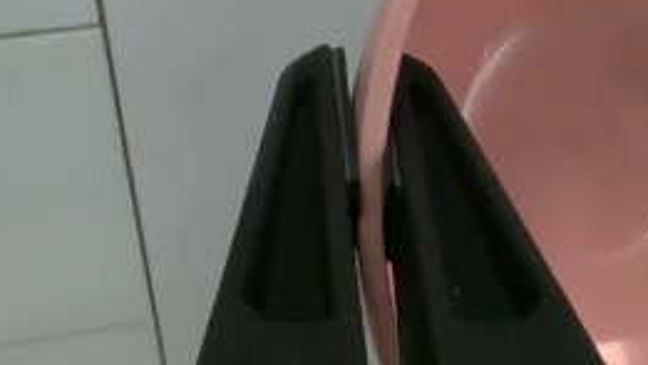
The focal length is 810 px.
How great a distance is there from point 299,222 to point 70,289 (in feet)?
1.323

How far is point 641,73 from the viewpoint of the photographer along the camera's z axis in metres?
0.164

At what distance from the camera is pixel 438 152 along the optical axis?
95mm

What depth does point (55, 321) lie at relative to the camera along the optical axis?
476mm

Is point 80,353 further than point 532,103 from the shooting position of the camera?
Yes

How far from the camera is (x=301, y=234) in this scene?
85 millimetres

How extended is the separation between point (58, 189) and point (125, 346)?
0.133 metres

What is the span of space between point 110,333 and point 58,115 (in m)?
0.166

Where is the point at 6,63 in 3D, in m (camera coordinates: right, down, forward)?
(-0.142, -0.053, 0.357)

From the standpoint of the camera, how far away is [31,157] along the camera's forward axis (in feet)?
1.296

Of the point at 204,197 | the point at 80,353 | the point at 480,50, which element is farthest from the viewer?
the point at 80,353

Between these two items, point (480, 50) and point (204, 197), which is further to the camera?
point (204, 197)

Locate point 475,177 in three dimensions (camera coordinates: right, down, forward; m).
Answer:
(0.016, -0.001, 0.089)

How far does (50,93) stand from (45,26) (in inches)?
1.40

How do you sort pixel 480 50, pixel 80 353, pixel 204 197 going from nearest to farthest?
1. pixel 480 50
2. pixel 204 197
3. pixel 80 353

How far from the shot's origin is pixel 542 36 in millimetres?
157

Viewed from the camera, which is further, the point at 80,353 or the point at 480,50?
the point at 80,353

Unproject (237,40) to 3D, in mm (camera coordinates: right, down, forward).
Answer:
(-40, -66, 374)

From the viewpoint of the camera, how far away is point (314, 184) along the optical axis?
0.090m

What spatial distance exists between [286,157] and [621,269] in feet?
0.336

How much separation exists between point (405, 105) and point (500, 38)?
61mm

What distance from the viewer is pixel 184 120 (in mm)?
399

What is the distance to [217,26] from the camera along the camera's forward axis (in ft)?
1.203
